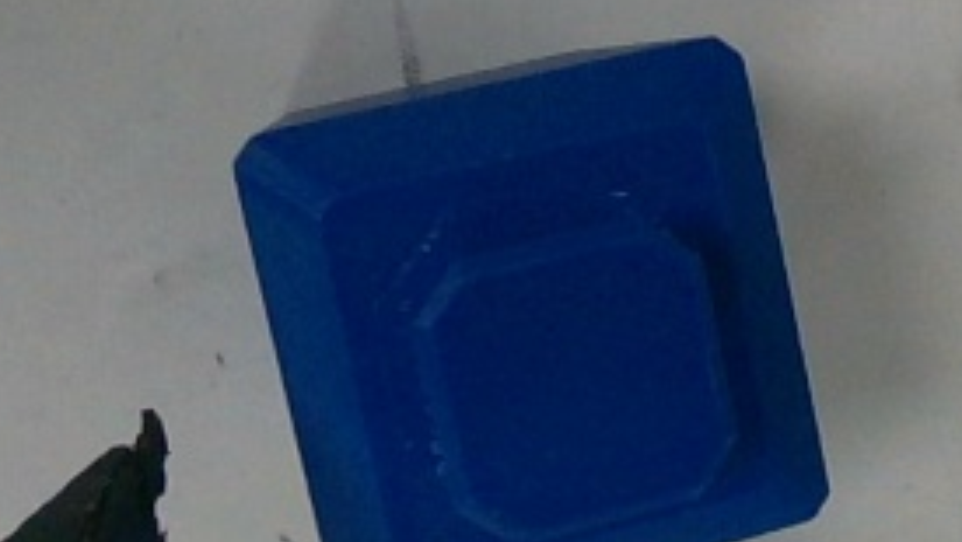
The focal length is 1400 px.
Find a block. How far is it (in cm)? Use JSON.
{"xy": [515, 264], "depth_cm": 10.5}
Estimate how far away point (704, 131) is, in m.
0.12
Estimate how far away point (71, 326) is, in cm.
18.0
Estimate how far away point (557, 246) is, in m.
0.11
